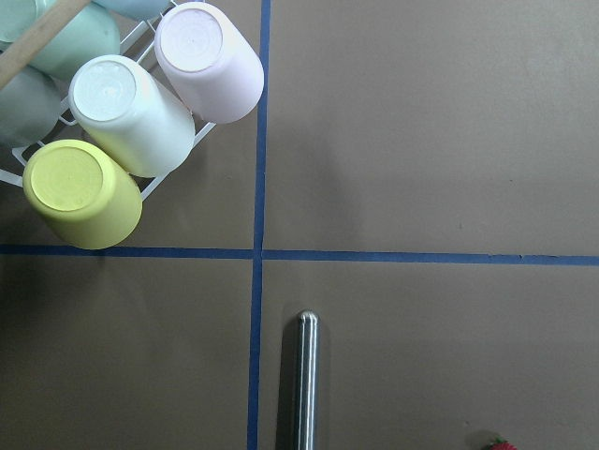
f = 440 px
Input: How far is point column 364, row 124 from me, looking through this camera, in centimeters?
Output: 45.3 cm
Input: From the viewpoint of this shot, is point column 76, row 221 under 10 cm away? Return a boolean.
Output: false
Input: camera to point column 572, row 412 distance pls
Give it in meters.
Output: 0.419 m
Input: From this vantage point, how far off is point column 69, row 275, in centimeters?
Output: 43.0 cm
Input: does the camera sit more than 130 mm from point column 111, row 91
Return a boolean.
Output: true
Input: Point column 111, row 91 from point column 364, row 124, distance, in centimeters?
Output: 25.2 cm
